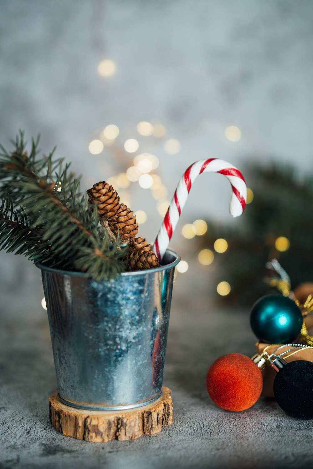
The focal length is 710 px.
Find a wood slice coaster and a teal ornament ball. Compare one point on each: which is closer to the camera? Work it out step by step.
Wood slice coaster: pixel (111, 420), depth ≈ 47.4 cm
Teal ornament ball: pixel (276, 319), depth ≈ 54.6 cm
Comparison: 47.4 < 54.6
Answer: wood slice coaster
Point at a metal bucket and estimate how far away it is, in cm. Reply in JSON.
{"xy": [109, 335], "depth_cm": 46.6}
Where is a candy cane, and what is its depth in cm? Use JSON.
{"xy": [185, 190], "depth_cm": 50.2}
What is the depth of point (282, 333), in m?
0.544
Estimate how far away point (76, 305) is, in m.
0.465
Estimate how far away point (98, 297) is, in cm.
46.1
